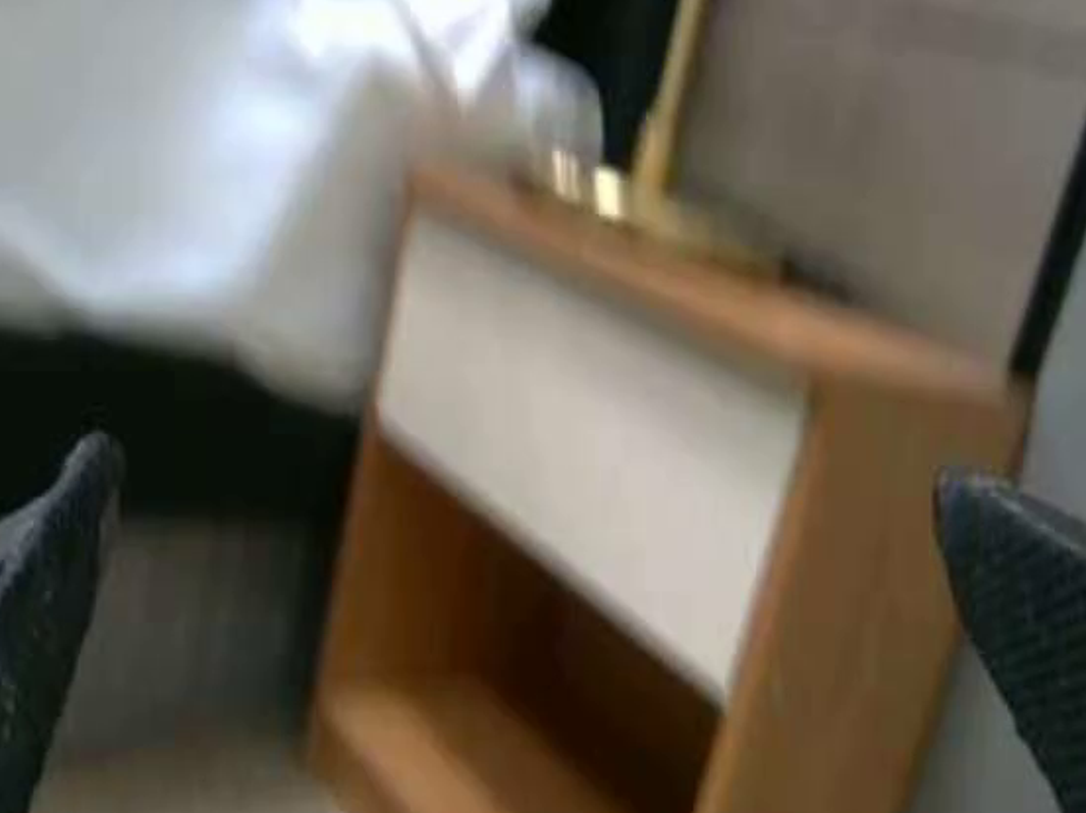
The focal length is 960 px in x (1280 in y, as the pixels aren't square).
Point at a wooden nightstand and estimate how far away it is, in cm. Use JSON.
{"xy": [552, 682], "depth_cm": 96.7}
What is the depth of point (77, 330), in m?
0.657
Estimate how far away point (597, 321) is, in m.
0.590
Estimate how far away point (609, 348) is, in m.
0.582
